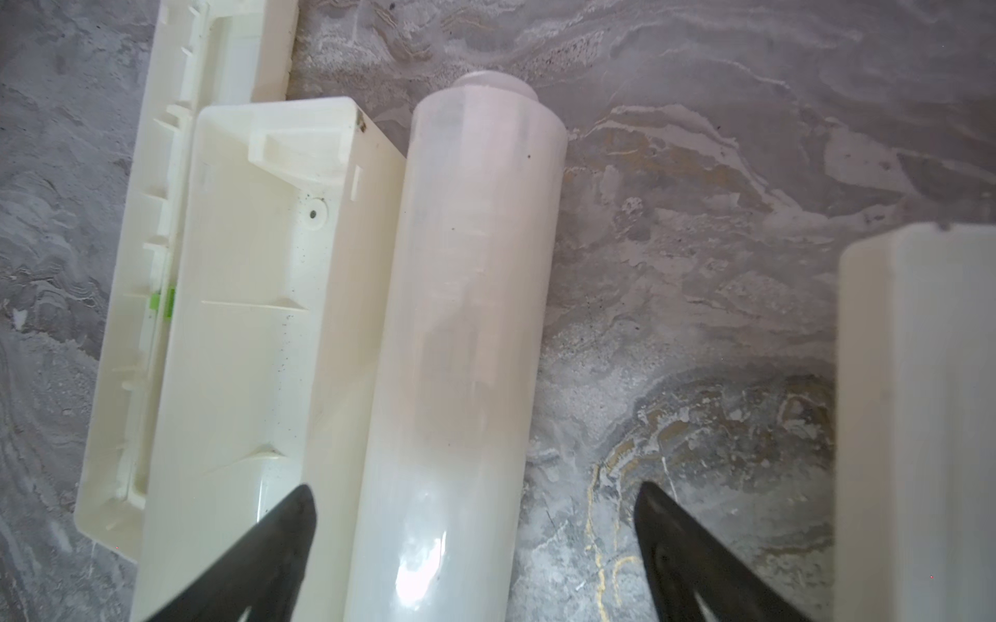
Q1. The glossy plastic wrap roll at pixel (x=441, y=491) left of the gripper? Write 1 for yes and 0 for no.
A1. 1

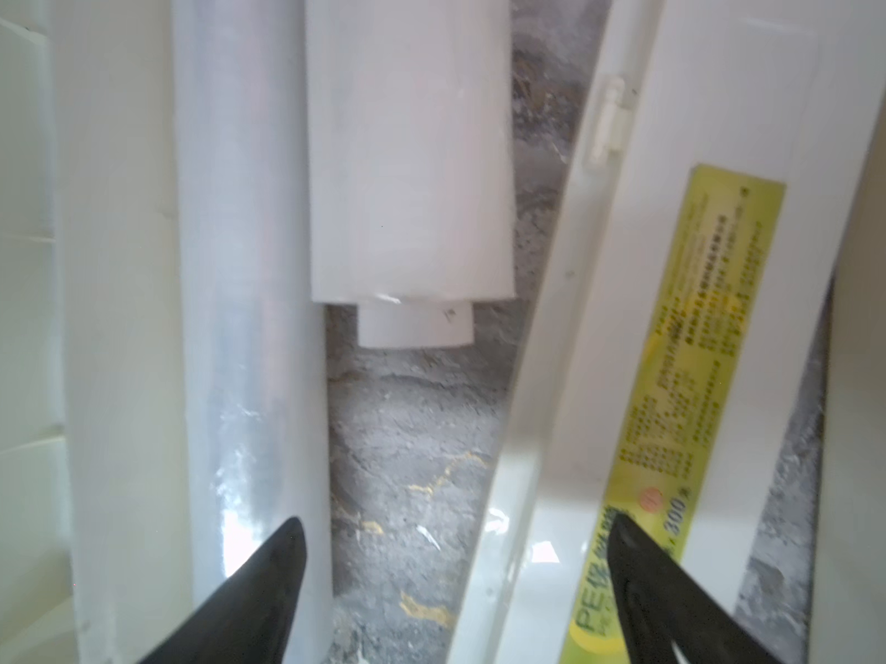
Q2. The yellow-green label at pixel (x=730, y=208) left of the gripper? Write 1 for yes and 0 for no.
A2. 0

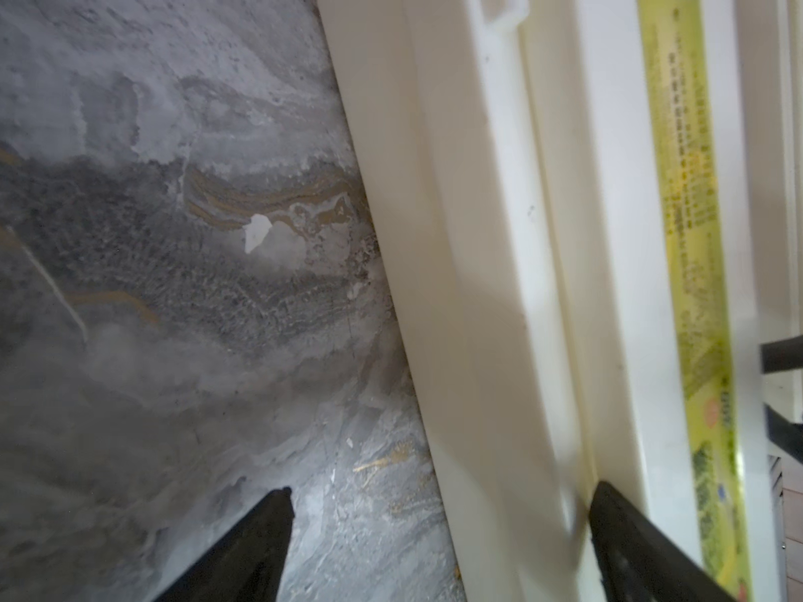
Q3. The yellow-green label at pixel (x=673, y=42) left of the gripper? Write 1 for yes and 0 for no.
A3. 0

